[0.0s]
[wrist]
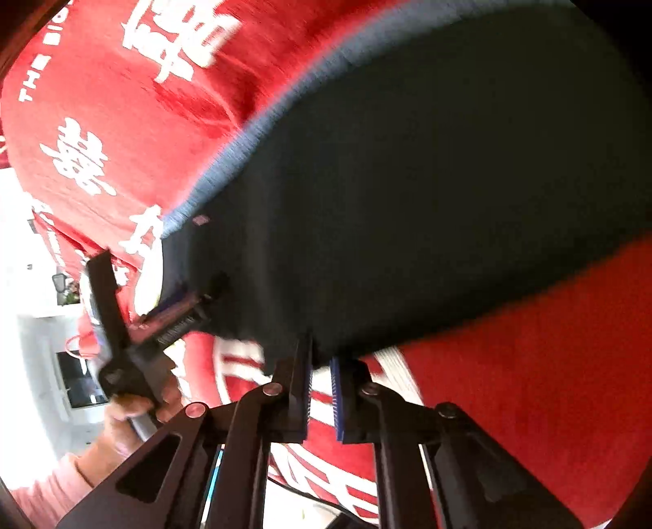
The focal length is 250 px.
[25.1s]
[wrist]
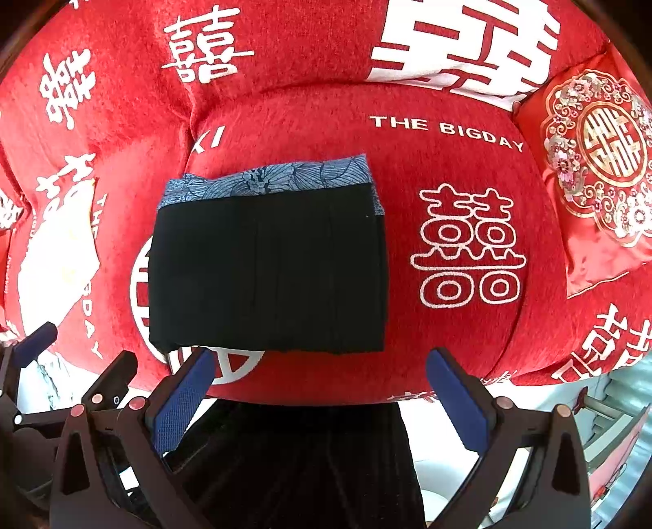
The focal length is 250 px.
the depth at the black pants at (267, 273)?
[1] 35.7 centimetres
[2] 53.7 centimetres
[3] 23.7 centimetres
[3] 23.7 centimetres

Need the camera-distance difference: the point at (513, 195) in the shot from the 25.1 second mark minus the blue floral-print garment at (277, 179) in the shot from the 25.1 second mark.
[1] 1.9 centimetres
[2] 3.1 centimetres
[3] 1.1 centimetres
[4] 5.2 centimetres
[4] 5.2 centimetres

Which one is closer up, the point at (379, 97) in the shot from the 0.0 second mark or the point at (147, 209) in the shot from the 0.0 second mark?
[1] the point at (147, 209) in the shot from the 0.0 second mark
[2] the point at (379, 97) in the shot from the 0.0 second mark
[2] the point at (379, 97) in the shot from the 0.0 second mark

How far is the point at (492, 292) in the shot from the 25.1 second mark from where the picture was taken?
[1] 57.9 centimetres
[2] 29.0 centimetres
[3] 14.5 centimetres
[2] 29.0 centimetres

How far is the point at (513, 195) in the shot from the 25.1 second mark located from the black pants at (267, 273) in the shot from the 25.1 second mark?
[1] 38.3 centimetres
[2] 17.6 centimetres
[1] 38.3 centimetres

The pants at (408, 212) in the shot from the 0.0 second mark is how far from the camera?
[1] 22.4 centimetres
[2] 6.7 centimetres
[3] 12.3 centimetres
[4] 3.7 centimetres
[3] 12.3 centimetres

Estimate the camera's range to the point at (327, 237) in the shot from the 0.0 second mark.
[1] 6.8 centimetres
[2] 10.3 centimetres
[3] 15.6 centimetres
[3] 15.6 centimetres

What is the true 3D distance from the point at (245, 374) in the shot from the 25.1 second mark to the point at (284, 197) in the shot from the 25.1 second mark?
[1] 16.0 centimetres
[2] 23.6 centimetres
[2] 23.6 centimetres

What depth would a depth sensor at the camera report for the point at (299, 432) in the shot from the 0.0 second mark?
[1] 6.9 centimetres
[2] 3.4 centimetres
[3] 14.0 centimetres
[1] 6.9 centimetres

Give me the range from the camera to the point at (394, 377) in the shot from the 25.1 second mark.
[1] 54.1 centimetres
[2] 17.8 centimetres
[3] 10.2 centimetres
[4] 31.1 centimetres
[4] 31.1 centimetres

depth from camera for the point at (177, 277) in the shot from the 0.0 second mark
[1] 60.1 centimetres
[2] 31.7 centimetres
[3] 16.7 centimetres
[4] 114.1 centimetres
[2] 31.7 centimetres

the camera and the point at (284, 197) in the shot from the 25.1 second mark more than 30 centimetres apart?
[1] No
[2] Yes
[1] No

